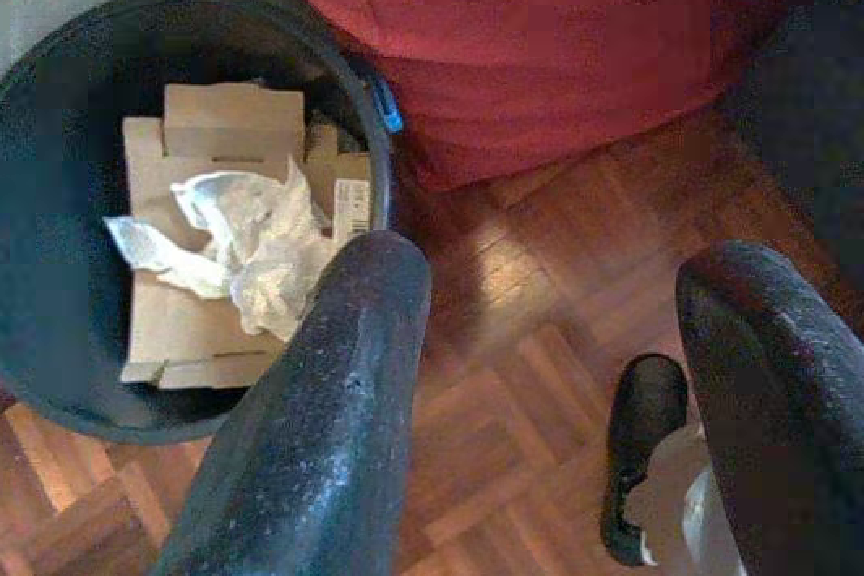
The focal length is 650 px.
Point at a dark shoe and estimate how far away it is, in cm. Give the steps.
Position in the image: (642, 427)
Edges: (616, 560), (661, 354)
Apparent size = sqrt((661 - 616)^2 + (560 - 354)^2) = 211 px
Actual size ≈ 20.0 cm
Depth = focal length * actual size / apparent size = 650 * 20.0 / 211 = 61.6 cm
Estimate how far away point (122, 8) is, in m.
0.438
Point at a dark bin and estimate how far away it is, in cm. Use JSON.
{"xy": [83, 239], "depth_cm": 51.9}
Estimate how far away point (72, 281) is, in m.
0.505
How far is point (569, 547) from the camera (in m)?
0.634
